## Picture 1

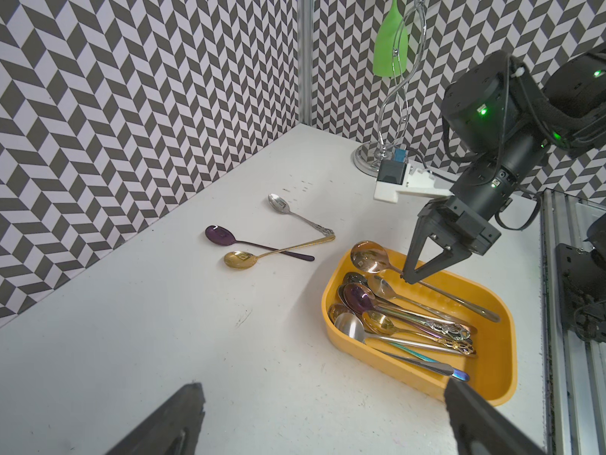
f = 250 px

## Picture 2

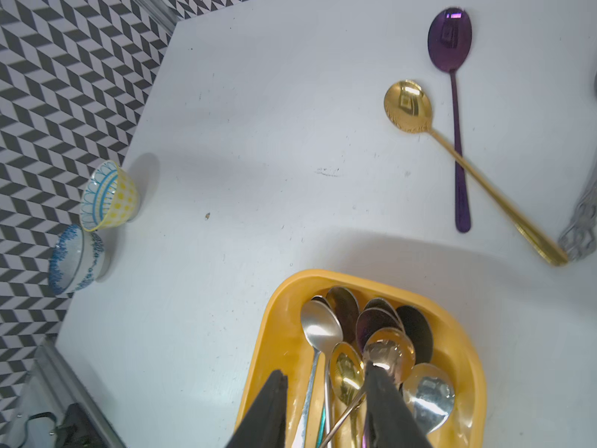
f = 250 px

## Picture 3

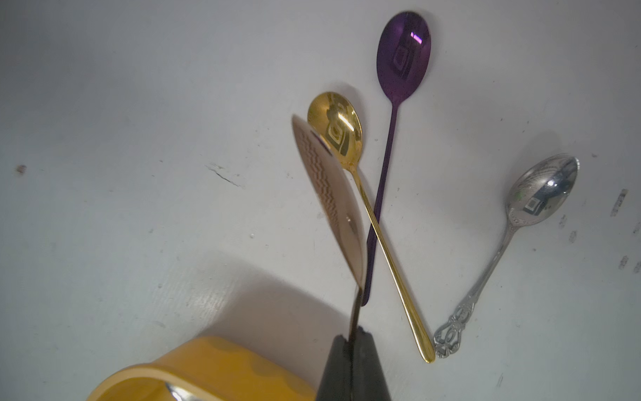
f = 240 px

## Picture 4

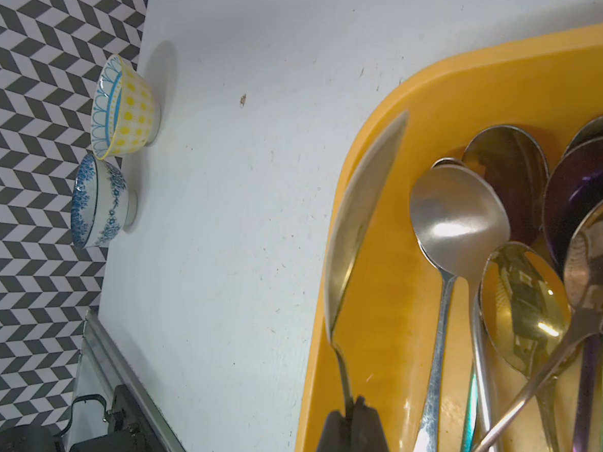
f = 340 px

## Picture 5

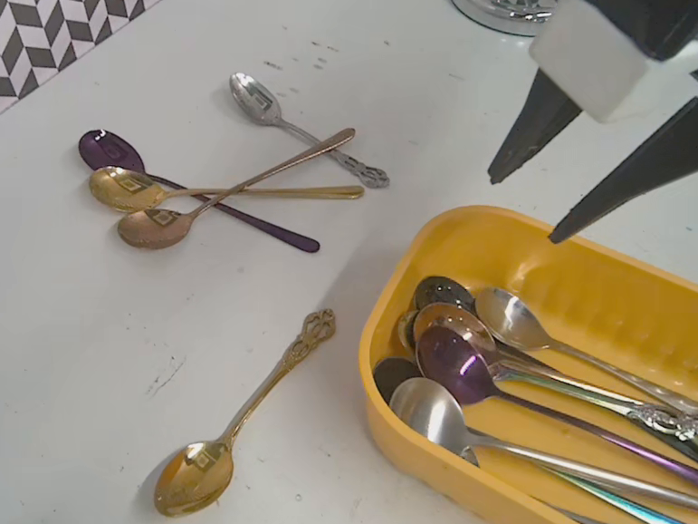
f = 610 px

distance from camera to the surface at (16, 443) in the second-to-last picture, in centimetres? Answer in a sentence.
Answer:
It's roughly 32.9 centimetres from the lens.
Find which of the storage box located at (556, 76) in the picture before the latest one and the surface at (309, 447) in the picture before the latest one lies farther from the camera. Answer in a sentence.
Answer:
The surface at (309, 447) in the picture before the latest one lies farther out.
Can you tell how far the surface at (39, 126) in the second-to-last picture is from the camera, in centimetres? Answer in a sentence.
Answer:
The depth is 52.3 centimetres.
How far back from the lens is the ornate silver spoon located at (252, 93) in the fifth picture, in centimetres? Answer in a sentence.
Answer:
I'd say 52.2 centimetres.
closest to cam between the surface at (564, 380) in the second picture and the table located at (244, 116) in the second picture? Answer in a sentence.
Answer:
The surface at (564, 380) in the second picture is closer to the camera.
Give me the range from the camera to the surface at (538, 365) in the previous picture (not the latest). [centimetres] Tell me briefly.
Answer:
12.0 centimetres.
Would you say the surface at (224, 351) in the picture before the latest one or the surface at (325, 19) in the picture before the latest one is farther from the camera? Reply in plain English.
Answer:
Farther: the surface at (224, 351) in the picture before the latest one
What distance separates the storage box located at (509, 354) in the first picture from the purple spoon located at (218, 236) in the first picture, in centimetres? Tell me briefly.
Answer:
About 46.9 centimetres.
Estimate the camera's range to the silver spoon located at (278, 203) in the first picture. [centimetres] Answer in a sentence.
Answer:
It's about 55.6 centimetres away.
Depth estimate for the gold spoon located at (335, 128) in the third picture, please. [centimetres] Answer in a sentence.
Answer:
It's 19.1 centimetres away.
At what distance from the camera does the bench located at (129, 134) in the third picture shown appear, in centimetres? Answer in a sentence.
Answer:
I'd say 22.9 centimetres.
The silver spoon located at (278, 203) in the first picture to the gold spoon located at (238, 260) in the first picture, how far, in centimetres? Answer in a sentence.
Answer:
They're about 16.3 centimetres apart.
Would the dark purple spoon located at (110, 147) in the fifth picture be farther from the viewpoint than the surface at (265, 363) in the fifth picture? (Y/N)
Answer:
Y
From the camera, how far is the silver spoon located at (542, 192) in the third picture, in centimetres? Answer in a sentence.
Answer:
I'd say 17.0 centimetres.
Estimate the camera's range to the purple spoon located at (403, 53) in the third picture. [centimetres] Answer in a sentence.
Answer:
I'd say 18.3 centimetres.
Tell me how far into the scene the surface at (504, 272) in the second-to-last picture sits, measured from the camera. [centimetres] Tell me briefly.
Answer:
Maybe 12.5 centimetres.
